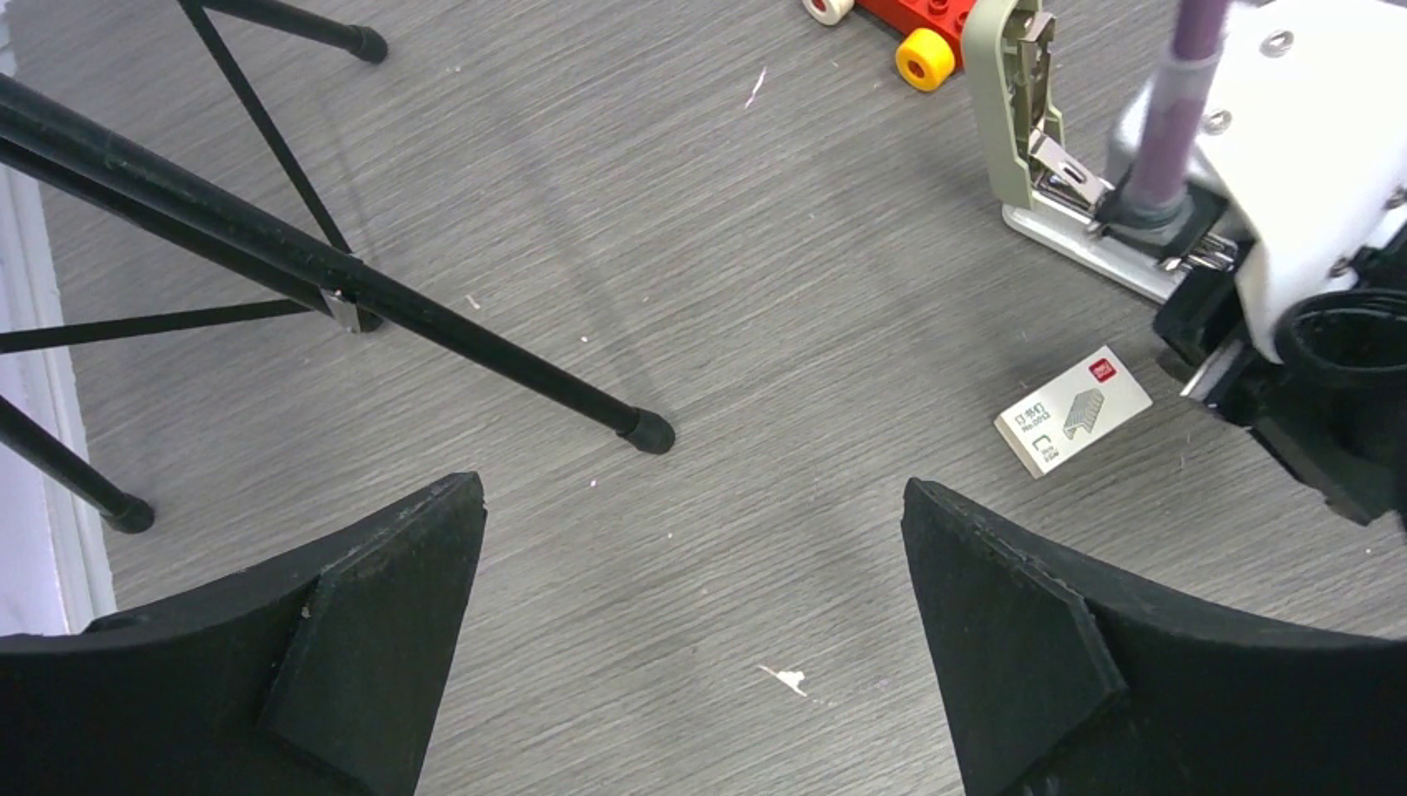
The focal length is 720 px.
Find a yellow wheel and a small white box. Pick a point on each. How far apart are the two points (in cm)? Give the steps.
Yellow wheel: at (925, 58), depth ≈ 33.7 cm
Small white box: at (1092, 398), depth ≈ 29.9 cm
Offset in the image plane ≈ 17.1 cm
Depth offset = 33.7 - 29.9 = 3.8 cm
Total distance = √(offset in the image plane² + depth offset²) = √(17.1² + 3.8²) = 17.5 cm
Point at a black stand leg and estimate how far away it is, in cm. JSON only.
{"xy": [125, 509], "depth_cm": 36.6}
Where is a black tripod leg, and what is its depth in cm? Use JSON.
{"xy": [349, 37], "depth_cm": 39.1}
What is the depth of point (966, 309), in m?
0.332
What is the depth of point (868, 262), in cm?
34.5
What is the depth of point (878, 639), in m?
0.310
